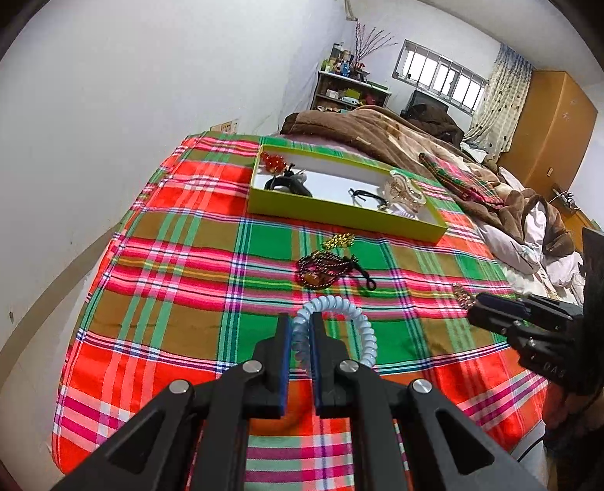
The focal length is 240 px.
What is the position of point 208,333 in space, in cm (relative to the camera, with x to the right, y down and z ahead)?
(-6.9, 6.4, 15.8)

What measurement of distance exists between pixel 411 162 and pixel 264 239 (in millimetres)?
692

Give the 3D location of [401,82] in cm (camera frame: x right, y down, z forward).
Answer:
(110.4, -181.3, 202.3)

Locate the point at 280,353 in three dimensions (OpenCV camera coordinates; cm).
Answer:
(-0.8, 4.1, 8.5)

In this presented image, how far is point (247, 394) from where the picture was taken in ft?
0.214

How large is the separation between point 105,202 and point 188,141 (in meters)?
0.570

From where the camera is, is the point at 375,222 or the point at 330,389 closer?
the point at 330,389

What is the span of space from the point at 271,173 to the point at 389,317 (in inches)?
10.35

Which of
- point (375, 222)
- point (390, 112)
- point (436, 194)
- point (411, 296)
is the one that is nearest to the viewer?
point (411, 296)

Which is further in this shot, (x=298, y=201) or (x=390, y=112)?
(x=390, y=112)

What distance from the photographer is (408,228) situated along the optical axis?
29.5 centimetres

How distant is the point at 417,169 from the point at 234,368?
0.831 meters

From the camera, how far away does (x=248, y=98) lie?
3.980ft

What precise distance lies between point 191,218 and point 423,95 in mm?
2758

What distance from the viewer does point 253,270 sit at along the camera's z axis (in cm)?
21.2

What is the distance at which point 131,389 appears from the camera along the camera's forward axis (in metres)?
0.106

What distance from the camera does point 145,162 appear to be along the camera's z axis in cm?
77.2

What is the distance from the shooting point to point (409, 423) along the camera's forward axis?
0.055 metres

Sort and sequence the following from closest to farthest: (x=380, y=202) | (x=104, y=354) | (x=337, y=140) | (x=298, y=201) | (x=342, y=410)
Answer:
(x=342, y=410) → (x=104, y=354) → (x=298, y=201) → (x=380, y=202) → (x=337, y=140)

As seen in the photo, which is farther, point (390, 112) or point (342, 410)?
point (390, 112)

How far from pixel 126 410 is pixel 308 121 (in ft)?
2.201

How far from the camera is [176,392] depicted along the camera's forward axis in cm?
5.8

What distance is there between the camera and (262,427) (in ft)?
0.385
